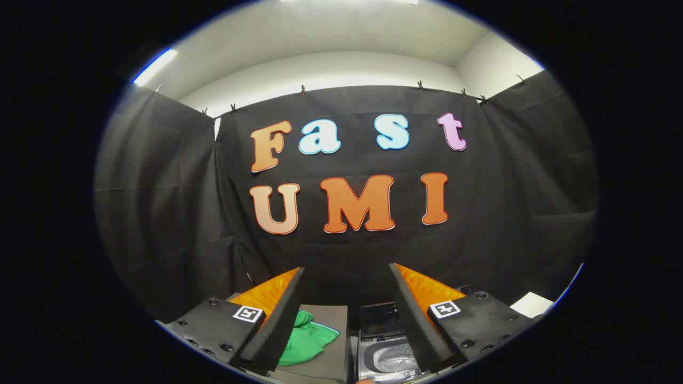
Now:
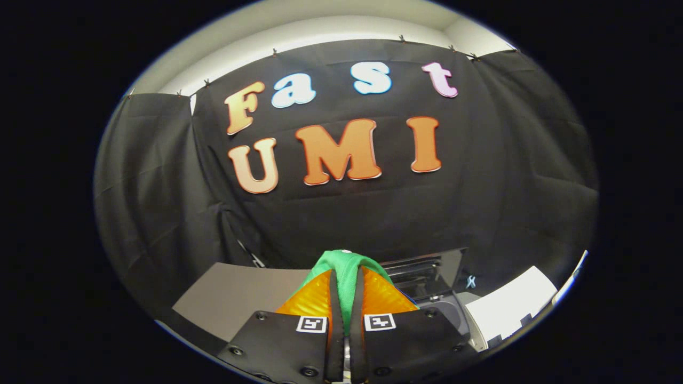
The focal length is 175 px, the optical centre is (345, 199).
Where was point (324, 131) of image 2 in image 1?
[346, 184]
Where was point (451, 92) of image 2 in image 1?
[460, 145]
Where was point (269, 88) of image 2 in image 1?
[296, 130]
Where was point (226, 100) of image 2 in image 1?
[252, 134]
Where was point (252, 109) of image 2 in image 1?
[278, 149]
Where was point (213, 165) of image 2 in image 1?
[231, 197]
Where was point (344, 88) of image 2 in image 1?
[368, 142]
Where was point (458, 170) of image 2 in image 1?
[462, 220]
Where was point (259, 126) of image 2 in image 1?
[284, 169]
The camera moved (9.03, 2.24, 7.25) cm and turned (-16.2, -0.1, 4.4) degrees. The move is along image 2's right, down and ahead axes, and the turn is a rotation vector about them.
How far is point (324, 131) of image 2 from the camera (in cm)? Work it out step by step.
Match in image 1: (346, 184)
Lens distortion: too large to triangulate
Estimated depth ≈ 75.7 cm
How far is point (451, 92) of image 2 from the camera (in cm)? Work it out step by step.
Match in image 1: (460, 145)
Lens distortion: too large to triangulate
Estimated depth ≈ 66.1 cm
